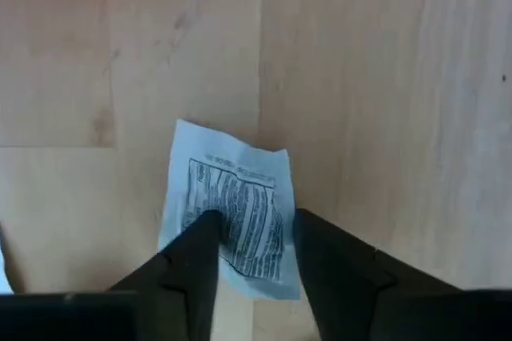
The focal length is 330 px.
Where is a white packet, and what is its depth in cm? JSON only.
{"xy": [228, 176], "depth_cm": 9.9}
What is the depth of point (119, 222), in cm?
10.4
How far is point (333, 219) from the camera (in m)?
0.103
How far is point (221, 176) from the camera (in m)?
0.099
